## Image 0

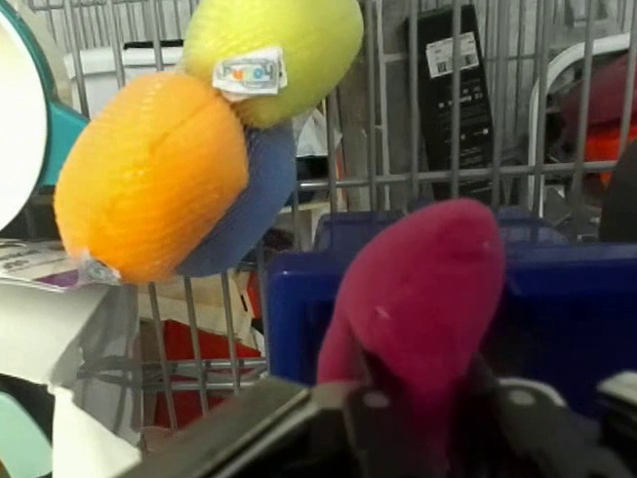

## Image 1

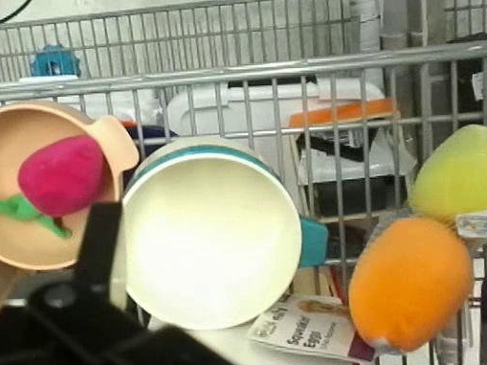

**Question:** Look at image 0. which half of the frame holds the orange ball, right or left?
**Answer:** left

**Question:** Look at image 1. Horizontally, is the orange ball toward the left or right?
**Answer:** right

